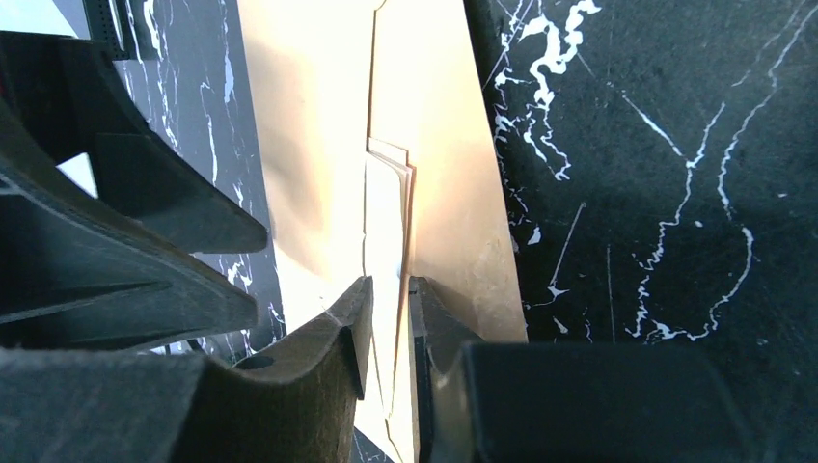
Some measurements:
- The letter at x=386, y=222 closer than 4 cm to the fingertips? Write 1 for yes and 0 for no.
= 1
